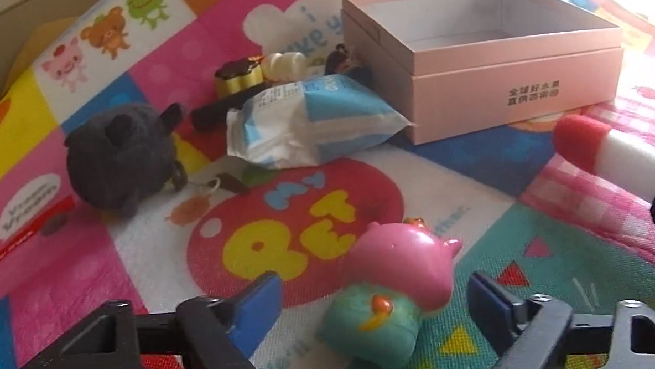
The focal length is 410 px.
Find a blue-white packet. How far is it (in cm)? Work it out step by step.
Pixel: (311, 122)
Edge pixels: (227, 139), (390, 107)
Span in the image = √((390 - 227)² + (139 - 107)²) = 166 px
True span ≈ 10.8 cm
Distance = focal length · true span / span in the image = 410 · 10.8 / 166 = 26.7 cm
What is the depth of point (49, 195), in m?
0.295
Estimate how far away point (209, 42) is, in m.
0.406
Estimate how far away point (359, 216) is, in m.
0.236
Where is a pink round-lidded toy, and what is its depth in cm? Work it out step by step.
Pixel: (403, 257)
Edge pixels: (392, 291), (419, 220)
Span in the image = √((419 - 392)² + (291 - 220)²) = 76 px
True span ≈ 3.2 cm
Distance = focal length · true span / span in the image = 410 · 3.2 / 76 = 17.3 cm
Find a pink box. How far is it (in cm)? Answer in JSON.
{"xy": [455, 55], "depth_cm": 25.5}
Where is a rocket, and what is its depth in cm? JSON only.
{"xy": [609, 153], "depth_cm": 19.9}
